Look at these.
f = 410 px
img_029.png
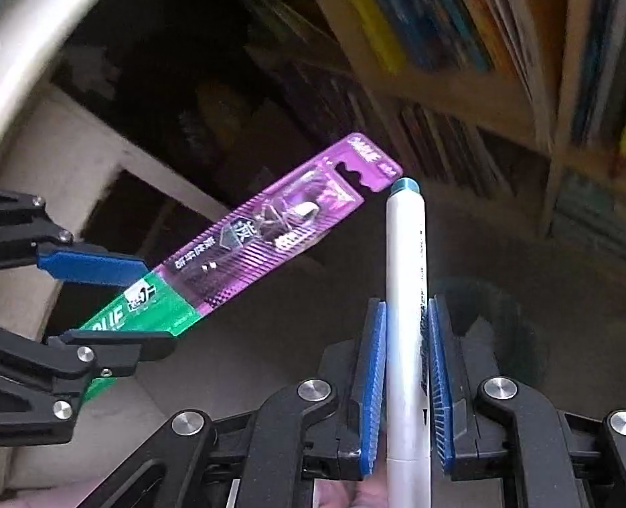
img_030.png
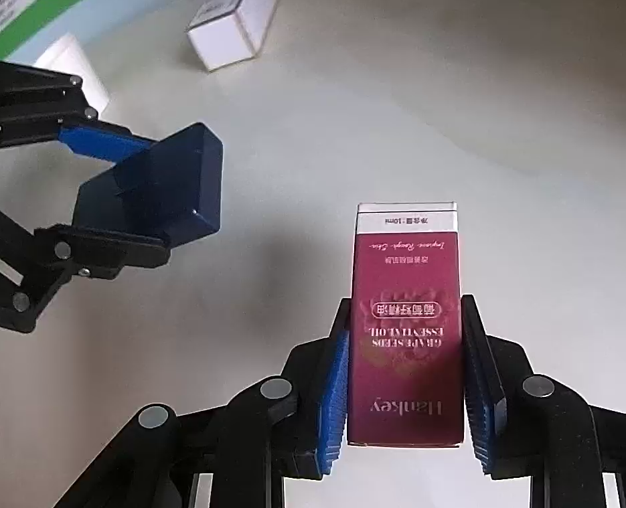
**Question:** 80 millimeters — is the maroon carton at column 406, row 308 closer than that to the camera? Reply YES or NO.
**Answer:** NO

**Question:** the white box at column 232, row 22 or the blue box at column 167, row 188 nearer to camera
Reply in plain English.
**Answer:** The blue box is nearer.

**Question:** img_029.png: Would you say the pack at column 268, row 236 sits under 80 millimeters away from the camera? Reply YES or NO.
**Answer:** NO

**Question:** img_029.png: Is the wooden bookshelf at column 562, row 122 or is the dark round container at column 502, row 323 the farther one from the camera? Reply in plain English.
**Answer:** The dark round container is further.

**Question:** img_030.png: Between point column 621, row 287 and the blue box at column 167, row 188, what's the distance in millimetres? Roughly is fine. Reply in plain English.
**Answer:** 198 millimeters or so.

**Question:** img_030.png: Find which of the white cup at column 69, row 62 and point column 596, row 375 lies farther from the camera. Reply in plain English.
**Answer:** That would be the white cup at column 69, row 62.

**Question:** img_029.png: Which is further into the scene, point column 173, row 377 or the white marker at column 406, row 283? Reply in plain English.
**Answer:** My answer is point column 173, row 377.

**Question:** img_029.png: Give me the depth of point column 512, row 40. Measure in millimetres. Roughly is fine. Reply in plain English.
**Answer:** 272 millimeters, roughly.

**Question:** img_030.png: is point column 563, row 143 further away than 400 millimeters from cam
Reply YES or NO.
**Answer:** NO

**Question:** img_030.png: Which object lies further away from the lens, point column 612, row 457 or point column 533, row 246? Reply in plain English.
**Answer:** Point column 533, row 246, I'd say.

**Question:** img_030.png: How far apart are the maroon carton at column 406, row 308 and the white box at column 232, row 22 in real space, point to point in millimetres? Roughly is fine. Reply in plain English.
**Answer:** It comes to 281 millimeters.

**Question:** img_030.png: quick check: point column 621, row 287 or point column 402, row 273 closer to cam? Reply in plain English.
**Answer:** It's point column 402, row 273.

